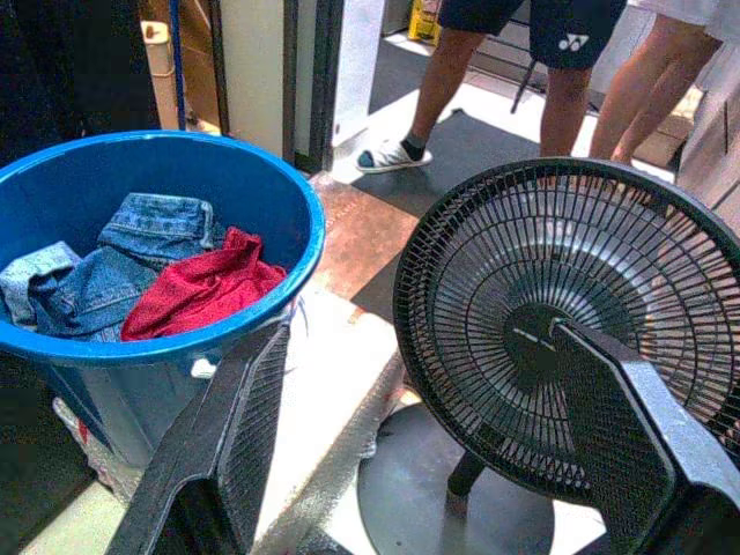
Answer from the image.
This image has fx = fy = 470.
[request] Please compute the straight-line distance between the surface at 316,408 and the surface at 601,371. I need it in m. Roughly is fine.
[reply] They're about 0.59 m apart.
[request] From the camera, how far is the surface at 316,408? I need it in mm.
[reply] Its depth is about 646 mm.
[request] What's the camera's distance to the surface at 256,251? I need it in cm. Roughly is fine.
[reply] That's 59 cm.
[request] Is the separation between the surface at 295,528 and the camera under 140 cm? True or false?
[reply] true
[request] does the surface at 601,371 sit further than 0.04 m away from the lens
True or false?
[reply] true
